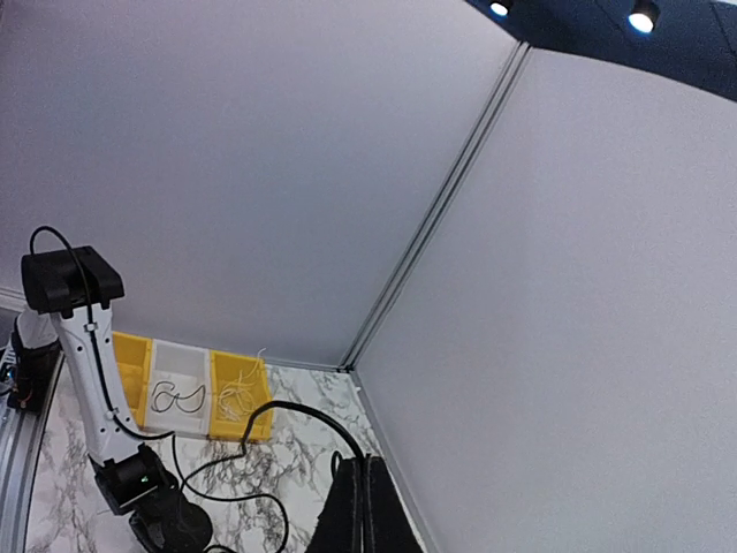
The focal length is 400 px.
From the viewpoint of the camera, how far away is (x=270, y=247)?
85.6 centimetres

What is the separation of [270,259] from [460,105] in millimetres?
547

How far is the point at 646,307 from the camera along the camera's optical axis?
464 mm

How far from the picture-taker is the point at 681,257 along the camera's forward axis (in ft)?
1.406

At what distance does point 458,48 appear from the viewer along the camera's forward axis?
2.417 ft

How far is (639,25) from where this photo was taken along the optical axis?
1.848 m

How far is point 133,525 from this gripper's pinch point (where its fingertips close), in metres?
0.444

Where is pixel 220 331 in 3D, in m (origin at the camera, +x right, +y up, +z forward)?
(-0.339, -0.141, 0.929)

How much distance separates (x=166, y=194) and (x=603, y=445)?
87.8 cm

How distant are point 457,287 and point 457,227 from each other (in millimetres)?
140

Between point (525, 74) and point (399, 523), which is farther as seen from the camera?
point (525, 74)

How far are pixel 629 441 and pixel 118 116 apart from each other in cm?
99.1

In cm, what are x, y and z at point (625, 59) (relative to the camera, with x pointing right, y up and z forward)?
(195.0, 156.2, 215.3)

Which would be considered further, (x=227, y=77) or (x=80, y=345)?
(x=227, y=77)

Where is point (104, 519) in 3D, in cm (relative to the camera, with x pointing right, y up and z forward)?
(-38.5, -37.0, 43.4)

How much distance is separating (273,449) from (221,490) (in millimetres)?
152

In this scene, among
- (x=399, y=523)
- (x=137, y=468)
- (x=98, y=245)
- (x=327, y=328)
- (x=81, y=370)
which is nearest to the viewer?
(x=399, y=523)

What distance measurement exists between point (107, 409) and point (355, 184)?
650 millimetres

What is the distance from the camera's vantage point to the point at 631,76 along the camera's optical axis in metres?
0.525

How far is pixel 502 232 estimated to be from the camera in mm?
747

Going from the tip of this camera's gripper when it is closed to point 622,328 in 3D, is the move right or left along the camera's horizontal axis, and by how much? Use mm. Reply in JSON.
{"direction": "right", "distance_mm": 386}

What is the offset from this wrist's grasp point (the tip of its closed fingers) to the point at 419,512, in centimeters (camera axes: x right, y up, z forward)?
(12.8, -45.4, 64.0)

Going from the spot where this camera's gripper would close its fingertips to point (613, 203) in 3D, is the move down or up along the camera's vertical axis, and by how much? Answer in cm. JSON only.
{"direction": "up", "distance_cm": 16.5}

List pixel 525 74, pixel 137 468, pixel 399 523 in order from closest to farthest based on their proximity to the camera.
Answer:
pixel 399 523, pixel 137 468, pixel 525 74

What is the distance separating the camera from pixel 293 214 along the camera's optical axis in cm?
83.2

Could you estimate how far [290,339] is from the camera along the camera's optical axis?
1.014m

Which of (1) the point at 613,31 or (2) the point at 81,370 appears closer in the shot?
(2) the point at 81,370
